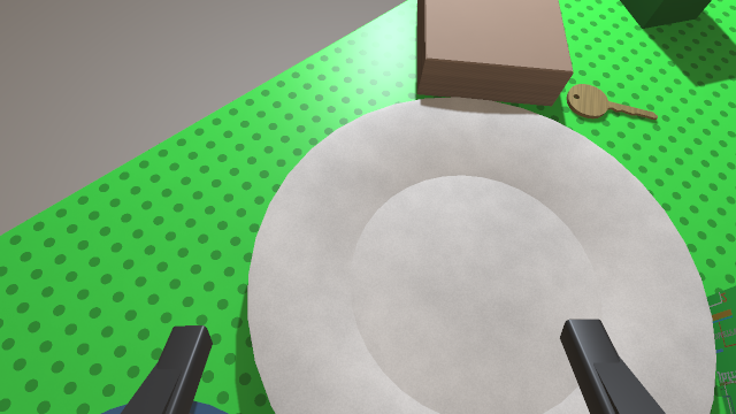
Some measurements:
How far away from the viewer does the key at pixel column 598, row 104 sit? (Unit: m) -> 0.296
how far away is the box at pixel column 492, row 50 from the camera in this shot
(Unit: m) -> 0.272
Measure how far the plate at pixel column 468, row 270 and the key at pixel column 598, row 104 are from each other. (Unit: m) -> 0.152
